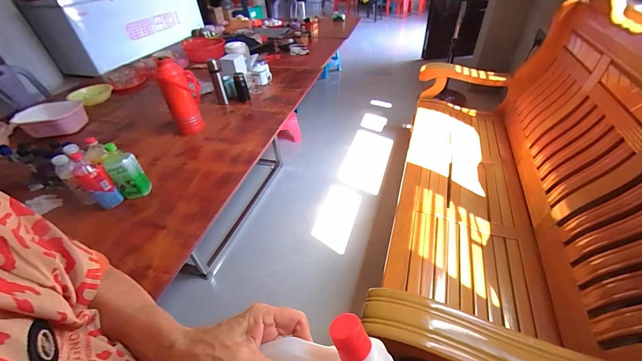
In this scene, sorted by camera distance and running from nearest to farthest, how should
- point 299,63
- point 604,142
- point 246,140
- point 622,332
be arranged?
1. point 622,332
2. point 604,142
3. point 246,140
4. point 299,63

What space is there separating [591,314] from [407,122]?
1772 mm

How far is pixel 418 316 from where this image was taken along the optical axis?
622 mm

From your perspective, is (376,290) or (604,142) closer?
(376,290)

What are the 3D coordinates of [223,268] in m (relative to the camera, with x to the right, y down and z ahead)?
(-0.490, 0.440, 1.378)

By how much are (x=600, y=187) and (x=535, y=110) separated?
26.36 inches

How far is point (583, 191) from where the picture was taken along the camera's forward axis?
92.8 cm

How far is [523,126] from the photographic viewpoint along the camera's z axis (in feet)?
4.684

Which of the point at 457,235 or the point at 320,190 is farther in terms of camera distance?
the point at 320,190

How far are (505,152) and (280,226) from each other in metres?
1.276

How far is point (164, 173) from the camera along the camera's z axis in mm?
1199

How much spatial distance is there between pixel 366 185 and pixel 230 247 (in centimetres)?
93.2

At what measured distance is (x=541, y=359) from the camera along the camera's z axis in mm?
581

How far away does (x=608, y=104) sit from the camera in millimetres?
1007

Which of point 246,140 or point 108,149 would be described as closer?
point 108,149

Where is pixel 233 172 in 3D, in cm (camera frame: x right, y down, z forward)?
(-35.2, -3.1, 111.2)

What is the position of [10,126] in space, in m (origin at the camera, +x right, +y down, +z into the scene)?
(-1.614, -0.281, 1.432)

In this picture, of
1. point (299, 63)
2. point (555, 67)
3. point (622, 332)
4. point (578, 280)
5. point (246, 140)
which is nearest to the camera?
point (622, 332)

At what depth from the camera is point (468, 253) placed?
103.2 cm

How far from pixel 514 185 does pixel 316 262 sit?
3.337 feet

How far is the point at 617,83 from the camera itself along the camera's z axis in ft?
3.279

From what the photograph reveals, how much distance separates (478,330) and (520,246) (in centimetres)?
60.2

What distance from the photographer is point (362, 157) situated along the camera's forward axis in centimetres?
206.5
